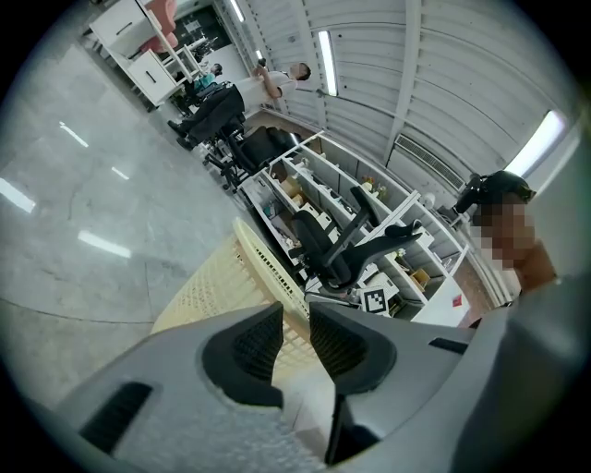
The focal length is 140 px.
Q: Work out how far the point at <388, 133> is from the camera's viewpoint.
A: 2.05 m
Q: Work out how far the point at <343, 109> is from the camera's viewpoint.
A: 2.46 m
Q: Work out how far the point at <226, 168> is from the camera's viewpoint.
A: 1.65 m
Q: Work out how far the point at <274, 201> is from the camera's viewpoint.
A: 2.08 m
